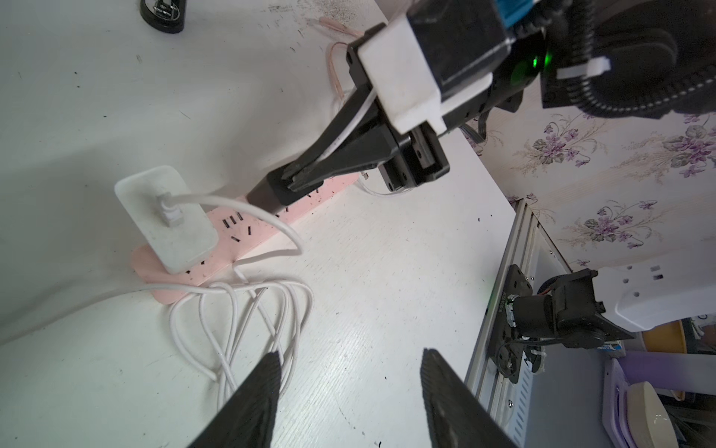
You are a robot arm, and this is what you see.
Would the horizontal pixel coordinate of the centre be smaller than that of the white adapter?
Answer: No
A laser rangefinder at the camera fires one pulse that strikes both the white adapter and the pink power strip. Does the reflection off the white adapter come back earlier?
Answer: Yes
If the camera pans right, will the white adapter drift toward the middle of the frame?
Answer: No
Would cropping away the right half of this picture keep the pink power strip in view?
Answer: Yes
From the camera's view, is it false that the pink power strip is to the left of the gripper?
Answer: No
